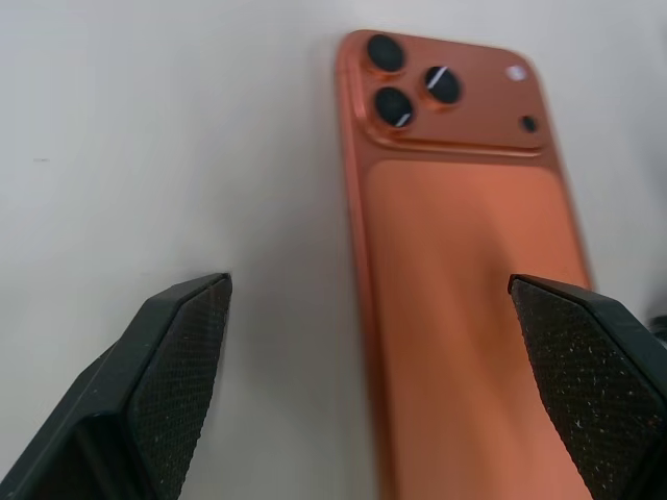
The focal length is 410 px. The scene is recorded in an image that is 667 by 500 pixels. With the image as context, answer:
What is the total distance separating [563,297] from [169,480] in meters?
0.079

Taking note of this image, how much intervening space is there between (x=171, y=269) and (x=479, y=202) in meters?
0.086

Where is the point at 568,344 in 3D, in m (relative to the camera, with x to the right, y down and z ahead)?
(0.044, 0.018, 0.077)

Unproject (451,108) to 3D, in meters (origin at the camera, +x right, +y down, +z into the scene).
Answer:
(0.035, -0.043, 0.123)

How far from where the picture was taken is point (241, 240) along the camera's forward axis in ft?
0.350

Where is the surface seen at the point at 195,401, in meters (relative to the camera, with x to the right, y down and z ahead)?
(-0.026, 0.028, 0.076)

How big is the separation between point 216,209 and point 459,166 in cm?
7.1

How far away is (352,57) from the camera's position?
11.9 centimetres

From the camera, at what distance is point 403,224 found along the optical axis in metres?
0.110

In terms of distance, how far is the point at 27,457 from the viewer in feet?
0.174

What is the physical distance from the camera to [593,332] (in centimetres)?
6.9

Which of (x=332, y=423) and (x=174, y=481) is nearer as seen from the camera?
(x=174, y=481)

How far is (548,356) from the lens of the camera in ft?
0.278

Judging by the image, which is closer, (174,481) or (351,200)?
(174,481)

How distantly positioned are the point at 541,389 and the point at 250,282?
7.1cm

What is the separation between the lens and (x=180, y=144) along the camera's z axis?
11.0 cm

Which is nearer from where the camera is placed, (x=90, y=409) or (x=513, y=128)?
(x=90, y=409)

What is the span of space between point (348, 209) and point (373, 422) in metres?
0.055

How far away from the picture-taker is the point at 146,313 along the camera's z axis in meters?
0.072

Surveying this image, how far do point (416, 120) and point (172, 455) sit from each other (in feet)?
0.335

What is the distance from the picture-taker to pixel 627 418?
60 mm
